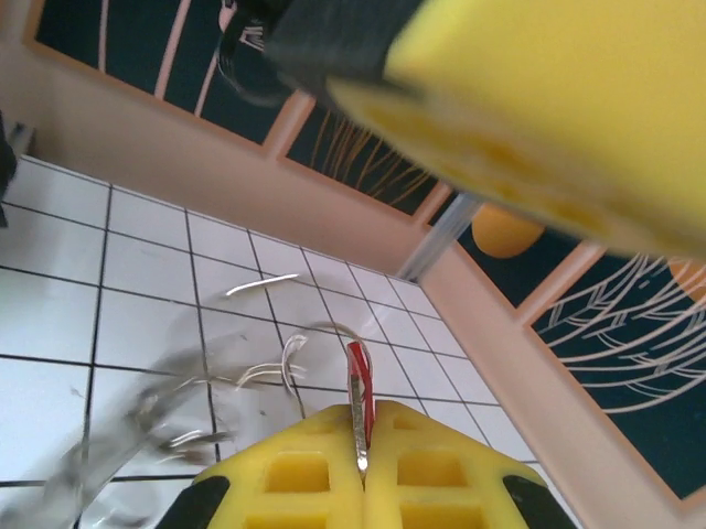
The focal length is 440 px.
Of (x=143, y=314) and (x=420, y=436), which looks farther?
(x=143, y=314)

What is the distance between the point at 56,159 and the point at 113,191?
0.366ft

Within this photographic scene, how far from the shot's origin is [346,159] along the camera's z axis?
2.514 feet

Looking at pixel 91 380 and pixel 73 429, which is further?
pixel 91 380

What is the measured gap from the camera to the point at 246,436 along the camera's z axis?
0.39 m

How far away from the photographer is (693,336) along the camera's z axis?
58.1cm

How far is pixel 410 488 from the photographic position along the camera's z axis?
0.202ft

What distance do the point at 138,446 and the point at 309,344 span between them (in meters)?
0.25

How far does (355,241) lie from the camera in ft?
2.89

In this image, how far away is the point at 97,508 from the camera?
0.28m

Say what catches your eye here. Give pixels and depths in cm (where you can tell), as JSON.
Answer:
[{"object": "pale keyring", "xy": [291, 365]}, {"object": "red-headed key", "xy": [359, 380], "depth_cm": 8.9}]

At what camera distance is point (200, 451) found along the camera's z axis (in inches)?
14.02

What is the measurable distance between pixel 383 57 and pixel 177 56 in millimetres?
646

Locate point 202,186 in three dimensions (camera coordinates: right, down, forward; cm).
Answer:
(-23.9, -13.1, 69.2)

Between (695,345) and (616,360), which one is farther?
(616,360)

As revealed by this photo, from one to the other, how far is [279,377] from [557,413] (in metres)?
0.47

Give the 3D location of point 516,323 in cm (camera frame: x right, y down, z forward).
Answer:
(29.6, 9.8, 78.3)

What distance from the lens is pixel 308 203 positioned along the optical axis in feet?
2.58
